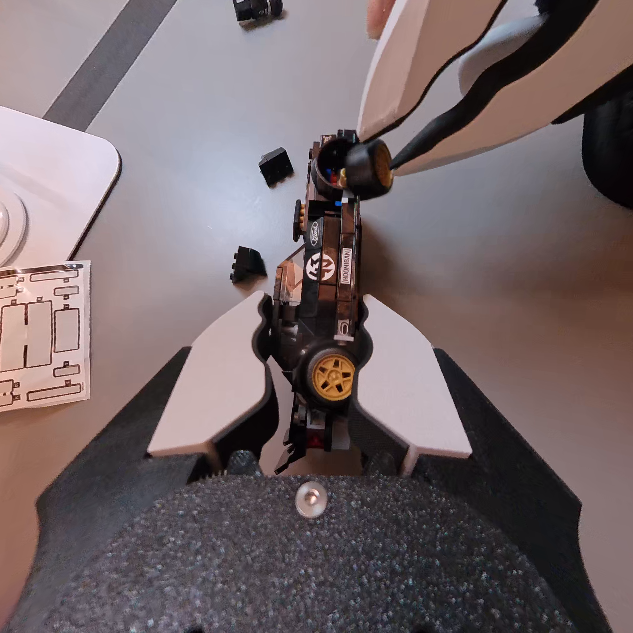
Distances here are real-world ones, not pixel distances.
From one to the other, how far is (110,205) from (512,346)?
0.325 m

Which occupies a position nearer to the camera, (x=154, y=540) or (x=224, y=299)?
(x=154, y=540)

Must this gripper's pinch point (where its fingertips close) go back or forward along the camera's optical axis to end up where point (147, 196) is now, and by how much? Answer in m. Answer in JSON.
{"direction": "forward", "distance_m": 0.076}

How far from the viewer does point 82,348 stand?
19.7cm

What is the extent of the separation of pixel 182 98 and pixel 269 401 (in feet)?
0.954

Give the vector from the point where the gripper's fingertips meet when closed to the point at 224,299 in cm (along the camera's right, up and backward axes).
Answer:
(-6.7, 0.3, -5.5)

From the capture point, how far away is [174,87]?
239 mm

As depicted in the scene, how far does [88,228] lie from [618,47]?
310 mm

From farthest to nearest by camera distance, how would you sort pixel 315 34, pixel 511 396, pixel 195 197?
pixel 315 34, pixel 195 197, pixel 511 396

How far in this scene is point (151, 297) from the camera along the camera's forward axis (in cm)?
20.3

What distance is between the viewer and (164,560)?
4.1 cm

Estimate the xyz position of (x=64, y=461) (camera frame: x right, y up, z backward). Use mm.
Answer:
(-175, -100, -184)

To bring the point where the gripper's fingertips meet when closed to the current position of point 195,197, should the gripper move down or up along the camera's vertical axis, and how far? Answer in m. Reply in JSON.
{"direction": "up", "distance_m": 0.088}

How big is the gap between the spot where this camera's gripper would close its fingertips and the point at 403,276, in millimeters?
82

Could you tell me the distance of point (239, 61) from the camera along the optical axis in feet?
0.782

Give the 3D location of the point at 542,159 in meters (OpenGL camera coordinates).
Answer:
(0.169, 0.117, -0.198)

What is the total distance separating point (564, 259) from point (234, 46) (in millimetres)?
327

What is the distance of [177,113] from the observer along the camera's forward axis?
23.3cm

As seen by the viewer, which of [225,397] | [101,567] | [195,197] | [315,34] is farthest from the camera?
[315,34]

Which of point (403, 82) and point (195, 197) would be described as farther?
point (195, 197)

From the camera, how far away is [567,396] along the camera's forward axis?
0.168 meters

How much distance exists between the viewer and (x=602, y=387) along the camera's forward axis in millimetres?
167

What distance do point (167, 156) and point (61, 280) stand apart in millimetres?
131

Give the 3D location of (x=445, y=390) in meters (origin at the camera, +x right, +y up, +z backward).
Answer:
(0.037, -0.021, -0.077)

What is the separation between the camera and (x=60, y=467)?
18.4 centimetres

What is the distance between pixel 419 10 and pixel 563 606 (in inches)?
5.24

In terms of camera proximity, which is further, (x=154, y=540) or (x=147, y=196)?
(x=147, y=196)
